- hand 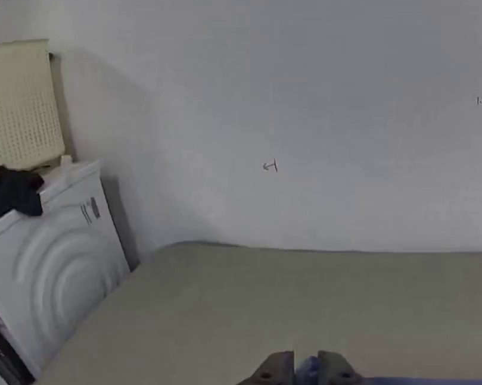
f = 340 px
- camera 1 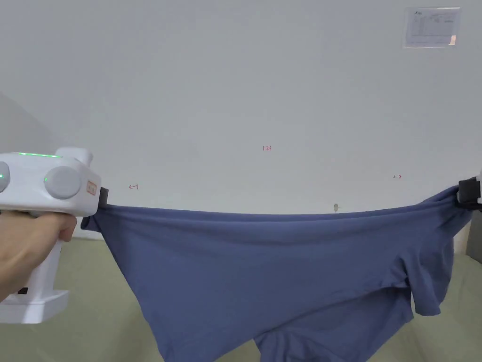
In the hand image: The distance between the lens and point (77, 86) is 1202 mm.
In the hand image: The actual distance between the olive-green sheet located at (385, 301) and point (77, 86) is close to 1290 mm.
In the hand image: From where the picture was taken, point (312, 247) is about 1092 mm away.
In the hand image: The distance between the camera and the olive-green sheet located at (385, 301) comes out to 746 mm.
